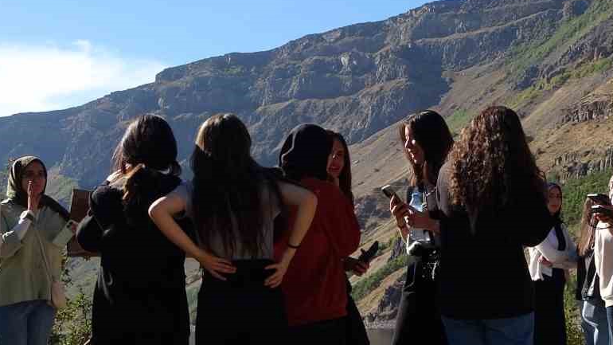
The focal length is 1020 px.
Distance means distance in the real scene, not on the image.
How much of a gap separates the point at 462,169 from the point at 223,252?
3.94ft

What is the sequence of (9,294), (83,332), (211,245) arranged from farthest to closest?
(83,332)
(9,294)
(211,245)

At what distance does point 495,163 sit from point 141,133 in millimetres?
1662

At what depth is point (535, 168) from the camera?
4747 millimetres

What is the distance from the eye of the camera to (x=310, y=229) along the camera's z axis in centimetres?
478

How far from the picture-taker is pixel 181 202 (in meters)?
4.55

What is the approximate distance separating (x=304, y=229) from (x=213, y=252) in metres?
0.41

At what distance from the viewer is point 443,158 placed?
5.61 meters

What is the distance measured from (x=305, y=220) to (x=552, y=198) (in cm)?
279

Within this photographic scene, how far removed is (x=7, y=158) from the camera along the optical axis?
11.2 m

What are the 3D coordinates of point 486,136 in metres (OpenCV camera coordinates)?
(0.85, -0.17, 4.75)

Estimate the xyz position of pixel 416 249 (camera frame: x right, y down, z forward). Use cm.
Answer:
(62, 43, 570)

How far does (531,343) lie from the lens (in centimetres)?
480

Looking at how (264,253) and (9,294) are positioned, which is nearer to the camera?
(264,253)

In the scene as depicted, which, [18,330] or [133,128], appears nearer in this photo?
[133,128]

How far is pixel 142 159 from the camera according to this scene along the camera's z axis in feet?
15.7

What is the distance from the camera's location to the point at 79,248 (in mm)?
5389

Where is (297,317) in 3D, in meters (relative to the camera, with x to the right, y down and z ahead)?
(-0.04, 0.66, 4.72)

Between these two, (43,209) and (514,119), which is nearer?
(514,119)

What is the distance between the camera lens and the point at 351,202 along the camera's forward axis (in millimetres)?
5114

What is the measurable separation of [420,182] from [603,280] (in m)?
2.13

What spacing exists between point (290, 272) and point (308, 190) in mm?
406

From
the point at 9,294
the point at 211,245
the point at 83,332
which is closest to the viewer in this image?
the point at 211,245
